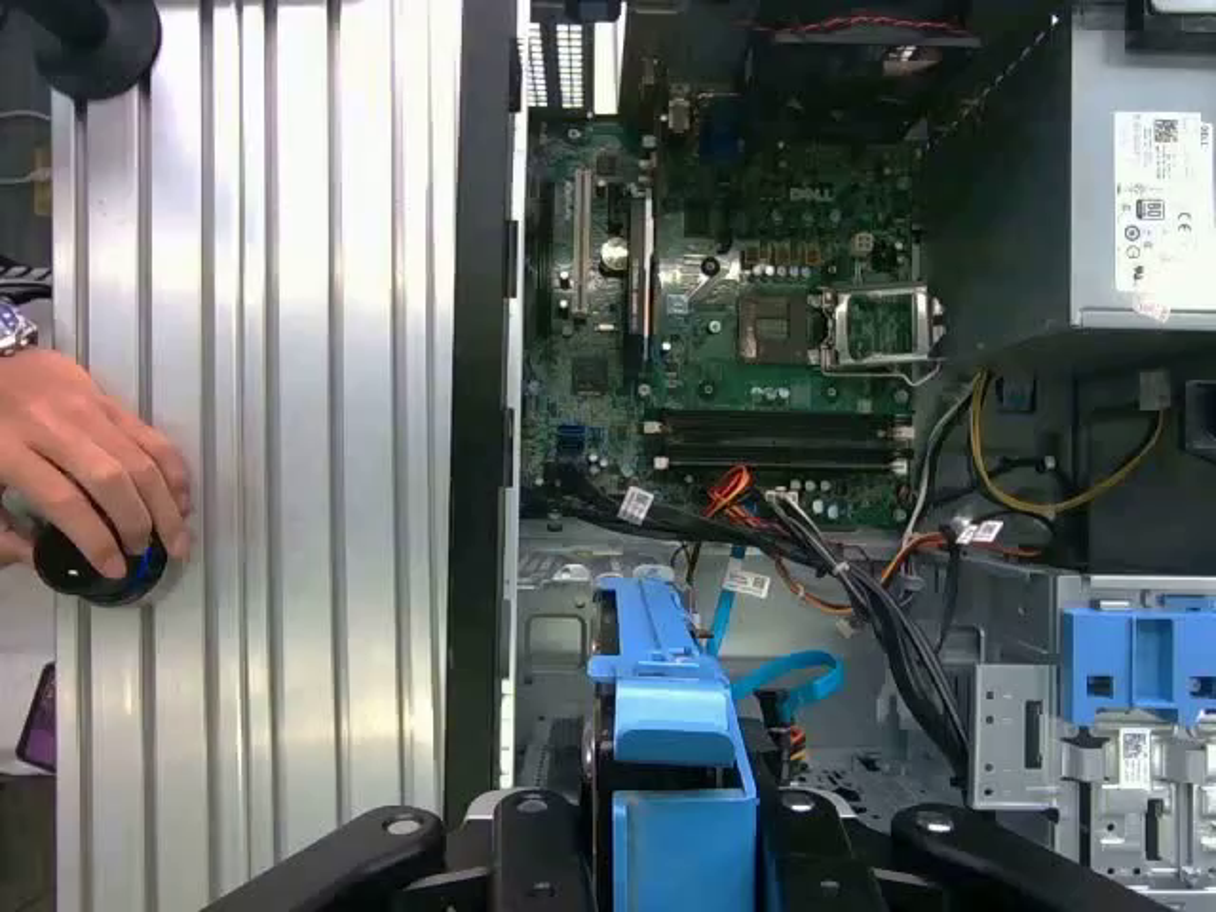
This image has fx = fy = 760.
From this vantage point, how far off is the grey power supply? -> roughly 320 mm
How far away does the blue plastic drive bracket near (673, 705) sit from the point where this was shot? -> roughly 117 mm
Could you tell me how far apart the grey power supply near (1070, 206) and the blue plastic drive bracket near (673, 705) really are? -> roughly 315 mm
